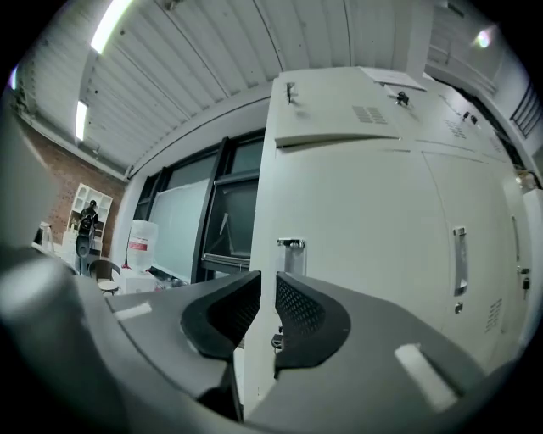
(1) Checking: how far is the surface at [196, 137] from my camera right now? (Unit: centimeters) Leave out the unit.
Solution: 149.9
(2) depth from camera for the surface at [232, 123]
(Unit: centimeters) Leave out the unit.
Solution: 131.4
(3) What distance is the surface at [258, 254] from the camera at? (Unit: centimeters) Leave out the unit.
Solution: 19.0
